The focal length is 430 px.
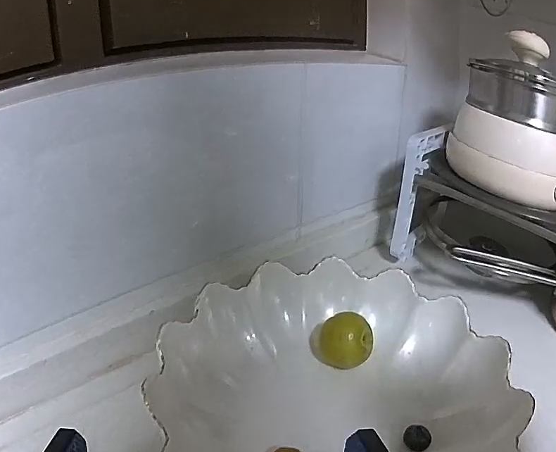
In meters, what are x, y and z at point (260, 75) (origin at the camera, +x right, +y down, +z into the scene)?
(-0.013, -0.140, 0.383)

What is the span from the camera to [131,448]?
28.3 cm

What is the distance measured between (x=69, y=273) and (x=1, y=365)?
9.9 cm

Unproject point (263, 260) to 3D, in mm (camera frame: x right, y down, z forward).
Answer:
(-15, 37, 461)

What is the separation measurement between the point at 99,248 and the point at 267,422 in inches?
7.69

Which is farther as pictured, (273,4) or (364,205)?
(364,205)

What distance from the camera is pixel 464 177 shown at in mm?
465

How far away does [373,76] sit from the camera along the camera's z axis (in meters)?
0.49

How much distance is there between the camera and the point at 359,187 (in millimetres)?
548

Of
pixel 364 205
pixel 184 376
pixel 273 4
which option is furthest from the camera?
pixel 364 205

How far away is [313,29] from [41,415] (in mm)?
508

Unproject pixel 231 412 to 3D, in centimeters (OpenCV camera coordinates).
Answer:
(-3.4, 14.3, 30.8)

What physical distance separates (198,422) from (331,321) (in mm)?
141

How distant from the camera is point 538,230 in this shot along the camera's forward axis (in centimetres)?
39.7

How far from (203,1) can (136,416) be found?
39.1cm

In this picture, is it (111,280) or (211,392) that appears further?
(111,280)

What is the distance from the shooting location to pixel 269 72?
38.9cm

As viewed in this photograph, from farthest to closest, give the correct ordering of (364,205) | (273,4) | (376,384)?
(364,205), (273,4), (376,384)

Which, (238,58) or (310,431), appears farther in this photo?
(238,58)

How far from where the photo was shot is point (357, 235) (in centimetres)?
55.5

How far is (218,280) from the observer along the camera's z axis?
0.42 m

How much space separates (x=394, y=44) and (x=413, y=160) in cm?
17.9

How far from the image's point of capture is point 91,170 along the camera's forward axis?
0.30 meters
